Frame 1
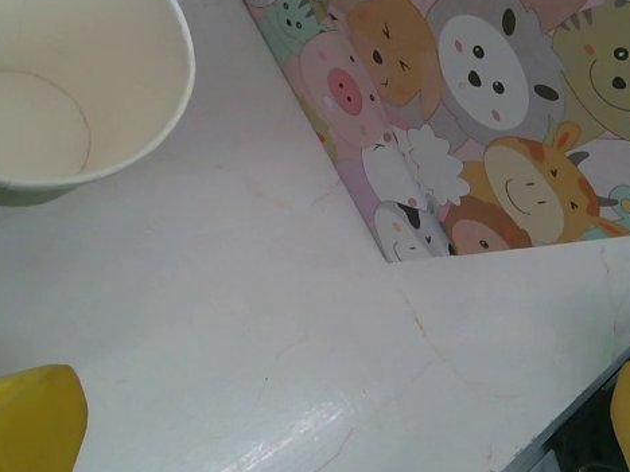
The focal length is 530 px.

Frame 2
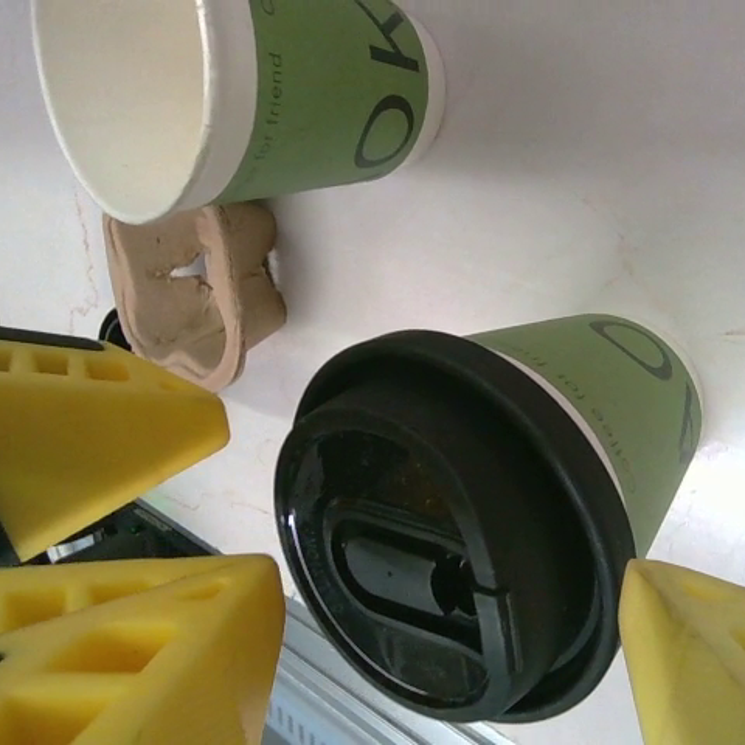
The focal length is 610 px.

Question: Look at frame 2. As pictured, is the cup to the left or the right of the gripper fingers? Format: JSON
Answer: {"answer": "left"}

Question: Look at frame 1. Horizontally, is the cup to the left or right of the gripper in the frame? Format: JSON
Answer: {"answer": "left"}

